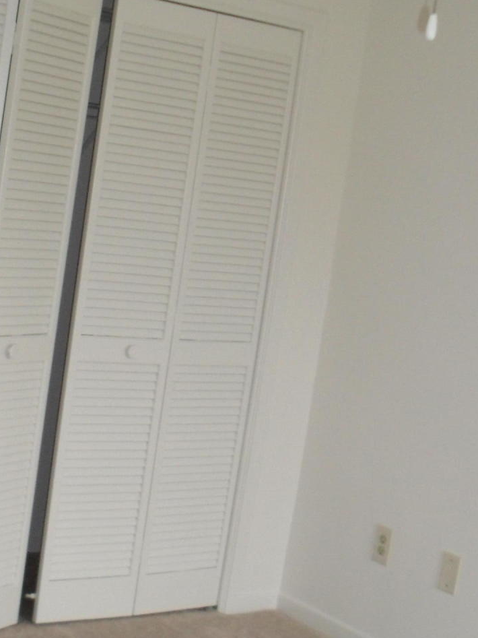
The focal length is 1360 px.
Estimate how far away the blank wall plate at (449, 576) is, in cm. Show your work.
Opposite edges: (451, 552), (445, 594)
Real size ≈ 13.3 cm
Size in the image = √((451 - 445)² + (594 - 552)²) = 42 px
Distance from the camera = focal length · real size / size in the image = 1360 · 13.3 / 42 = 430.7 cm
